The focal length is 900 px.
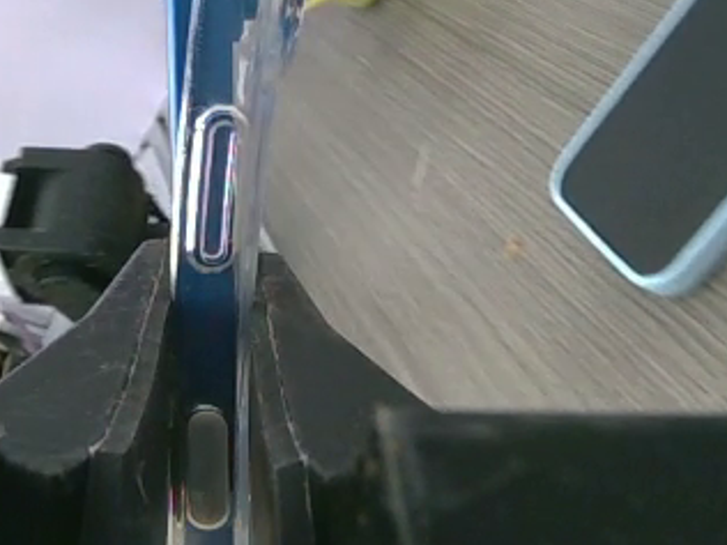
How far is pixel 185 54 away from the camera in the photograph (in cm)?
9.9

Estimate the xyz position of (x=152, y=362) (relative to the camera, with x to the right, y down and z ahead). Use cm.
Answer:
(-2.2, 0.9, 9.4)

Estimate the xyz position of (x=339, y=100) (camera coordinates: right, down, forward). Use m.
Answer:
(-0.014, -0.103, 0.535)

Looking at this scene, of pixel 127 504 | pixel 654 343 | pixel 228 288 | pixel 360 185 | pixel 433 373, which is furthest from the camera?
pixel 360 185

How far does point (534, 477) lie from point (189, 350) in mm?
84

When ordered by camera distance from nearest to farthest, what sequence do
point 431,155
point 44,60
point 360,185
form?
point 431,155 < point 360,185 < point 44,60

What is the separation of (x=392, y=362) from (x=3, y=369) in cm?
55.3

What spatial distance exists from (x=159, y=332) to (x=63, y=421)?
0.03 metres

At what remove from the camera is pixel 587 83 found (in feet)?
1.22

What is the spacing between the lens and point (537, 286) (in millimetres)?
360

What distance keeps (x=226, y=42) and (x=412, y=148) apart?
363mm

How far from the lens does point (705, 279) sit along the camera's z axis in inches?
11.88

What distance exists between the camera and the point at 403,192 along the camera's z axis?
45.0cm

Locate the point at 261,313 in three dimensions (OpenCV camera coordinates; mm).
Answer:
(-13, 5, 111)

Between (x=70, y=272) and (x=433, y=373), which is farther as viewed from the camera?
(x=70, y=272)

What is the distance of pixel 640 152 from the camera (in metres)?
0.32

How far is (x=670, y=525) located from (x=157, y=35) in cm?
77.4

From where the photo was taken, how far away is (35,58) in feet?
2.40

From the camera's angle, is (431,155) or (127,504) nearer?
(127,504)

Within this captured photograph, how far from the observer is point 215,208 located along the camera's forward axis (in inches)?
4.24

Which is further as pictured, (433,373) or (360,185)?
(360,185)

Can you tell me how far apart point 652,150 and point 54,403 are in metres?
0.28

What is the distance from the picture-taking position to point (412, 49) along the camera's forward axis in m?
0.49
